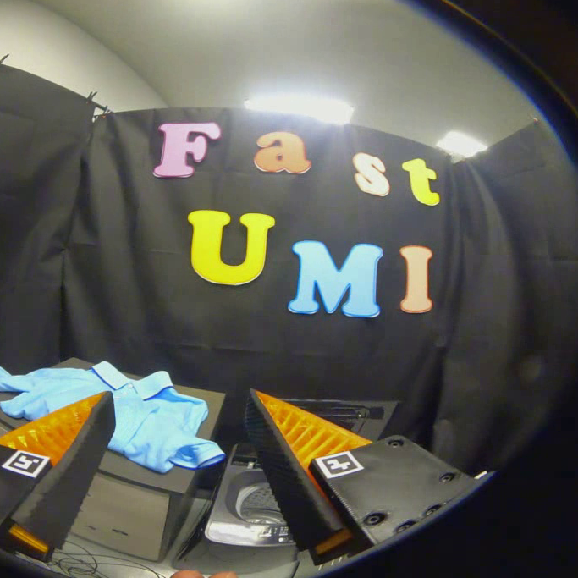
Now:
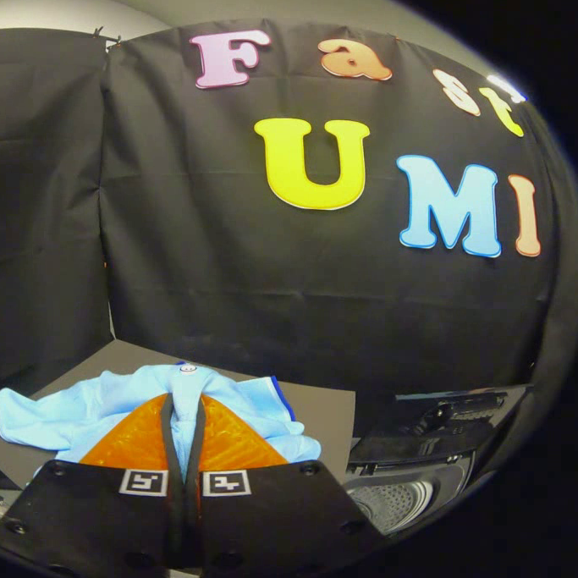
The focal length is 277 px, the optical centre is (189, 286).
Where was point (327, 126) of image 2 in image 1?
[243, 219]
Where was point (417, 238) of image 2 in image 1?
[302, 306]
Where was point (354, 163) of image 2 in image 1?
[257, 249]
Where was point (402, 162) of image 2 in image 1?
[297, 247]
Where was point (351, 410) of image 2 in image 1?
[220, 403]
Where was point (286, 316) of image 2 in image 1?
[195, 362]
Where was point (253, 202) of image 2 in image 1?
[178, 276]
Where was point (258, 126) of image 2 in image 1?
[191, 216]
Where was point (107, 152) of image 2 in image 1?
[76, 220]
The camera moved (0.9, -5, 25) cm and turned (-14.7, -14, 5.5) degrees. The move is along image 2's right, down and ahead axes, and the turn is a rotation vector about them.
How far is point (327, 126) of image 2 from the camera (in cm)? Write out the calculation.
Match in image 1: (243, 219)
Lens distortion: too large to triangulate
Depth by eye ~ 57.1 cm
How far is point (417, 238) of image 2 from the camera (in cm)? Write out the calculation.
Match in image 1: (302, 306)
Lens distortion: too large to triangulate
Depth by eye ~ 55.5 cm
